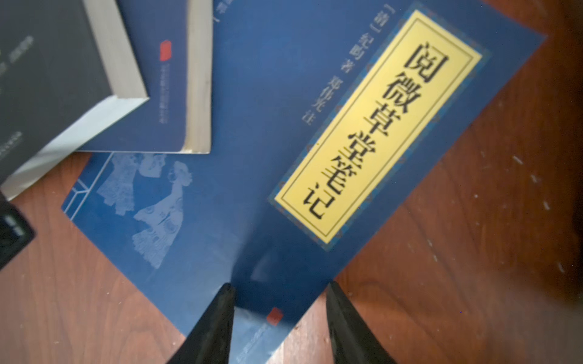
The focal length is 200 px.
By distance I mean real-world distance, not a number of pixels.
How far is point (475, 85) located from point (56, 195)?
0.213m

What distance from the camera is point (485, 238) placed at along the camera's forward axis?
9.0 cm

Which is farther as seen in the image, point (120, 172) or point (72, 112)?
point (120, 172)

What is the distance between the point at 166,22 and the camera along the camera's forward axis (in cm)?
8.7

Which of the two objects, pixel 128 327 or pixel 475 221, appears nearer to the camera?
pixel 475 221

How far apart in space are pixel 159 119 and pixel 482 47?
0.136 metres

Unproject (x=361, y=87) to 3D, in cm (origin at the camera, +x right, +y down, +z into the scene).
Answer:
(3.3, -3.7, 8.8)

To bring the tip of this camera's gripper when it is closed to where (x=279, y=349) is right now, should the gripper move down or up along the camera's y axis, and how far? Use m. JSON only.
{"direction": "down", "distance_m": 0.030}

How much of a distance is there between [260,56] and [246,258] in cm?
8.9

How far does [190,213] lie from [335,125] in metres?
0.080

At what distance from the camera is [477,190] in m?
0.090

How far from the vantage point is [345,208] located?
9.2 cm

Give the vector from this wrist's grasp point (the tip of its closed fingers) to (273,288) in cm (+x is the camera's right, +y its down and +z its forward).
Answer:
(-0.6, -0.2, 0.4)

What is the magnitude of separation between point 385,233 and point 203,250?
89 millimetres

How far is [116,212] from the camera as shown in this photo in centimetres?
10.8

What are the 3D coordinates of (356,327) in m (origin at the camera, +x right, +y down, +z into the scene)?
(0.024, 0.045, 0.067)

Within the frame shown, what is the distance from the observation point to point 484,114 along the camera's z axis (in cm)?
8.7

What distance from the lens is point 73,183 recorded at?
113 mm

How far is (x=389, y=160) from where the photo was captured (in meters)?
0.089

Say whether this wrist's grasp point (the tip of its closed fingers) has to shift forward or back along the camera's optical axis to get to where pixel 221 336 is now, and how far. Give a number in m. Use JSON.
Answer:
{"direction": "back", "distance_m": 0.019}

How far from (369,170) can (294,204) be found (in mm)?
36

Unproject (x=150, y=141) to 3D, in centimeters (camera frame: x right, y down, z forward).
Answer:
(-6.0, -1.6, 9.1)

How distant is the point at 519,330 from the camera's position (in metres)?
0.090

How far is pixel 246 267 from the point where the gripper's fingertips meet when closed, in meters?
0.023

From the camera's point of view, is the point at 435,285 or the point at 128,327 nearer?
the point at 435,285
